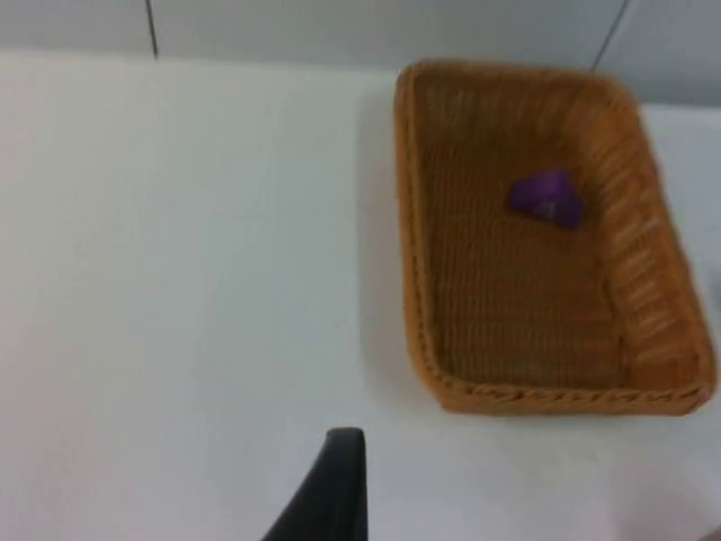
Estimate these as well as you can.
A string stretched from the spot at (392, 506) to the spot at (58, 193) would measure 353 millimeters.
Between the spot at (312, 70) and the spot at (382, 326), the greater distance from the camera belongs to the spot at (312, 70).
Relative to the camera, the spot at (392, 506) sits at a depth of 442 millimeters.
